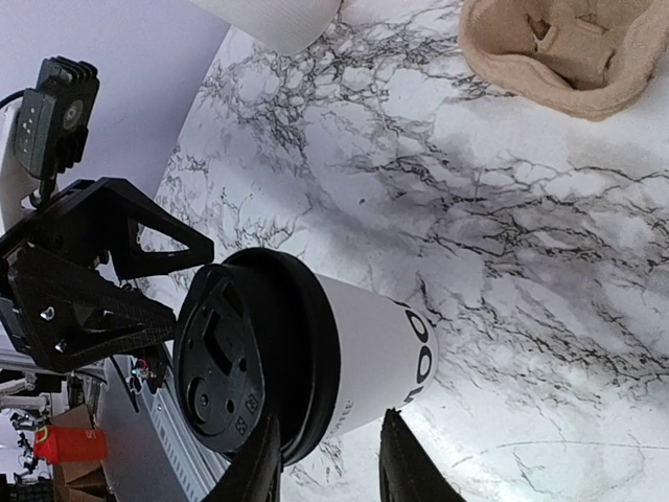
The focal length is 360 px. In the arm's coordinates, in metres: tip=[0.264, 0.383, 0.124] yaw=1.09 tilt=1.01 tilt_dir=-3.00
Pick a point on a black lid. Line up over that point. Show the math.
Black lid: at (256, 344)
Spot straight below the gripper: (472, 389)
Error right in the image ≈ -0.017 m
Error up in the image ≈ 0.025 m
Image right, in the arm's axes = (cos(yaw), sin(yaw)) = (cos(1.09), sin(1.09)) = (0.462, 0.887)
Image up, in the arm's axes = (-sin(yaw), cos(yaw)) = (-0.887, 0.462)
Move = error right × image right + error up × image up = -0.017 × (0.462, 0.887) + 0.025 × (-0.887, 0.462) = (-0.030, -0.004) m
Target = tip + move = (0.264, 0.383) + (-0.030, -0.004) = (0.234, 0.379) m
Length of the move = √((-0.030)² + (-0.004)²) = 0.030 m
Lined up before the move (within 0.02 m)? 0.030 ≥ 0.02, so no
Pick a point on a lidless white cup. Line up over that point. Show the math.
Lidless white cup: at (286, 25)
Spot straight below the gripper: (472, 389)
Error right in the image ≈ -0.116 m
Error up in the image ≈ 0.331 m
Image right, in the arm's axes = (cos(yaw), sin(yaw)) = (cos(1.09), sin(1.09)) = (0.462, 0.887)
Image up, in the arm's axes = (-sin(yaw), cos(yaw)) = (-0.887, 0.462)
Move = error right × image right + error up × image up = -0.116 × (0.462, 0.887) + 0.331 × (-0.887, 0.462) = (-0.347, 0.050) m
Target = tip + move = (0.264, 0.383) + (-0.347, 0.050) = (-0.083, 0.433) m
Length of the move = √((-0.347)² + 0.050²) = 0.351 m
Lined up before the move (within 0.02 m)? 0.351 ≥ 0.02, so no
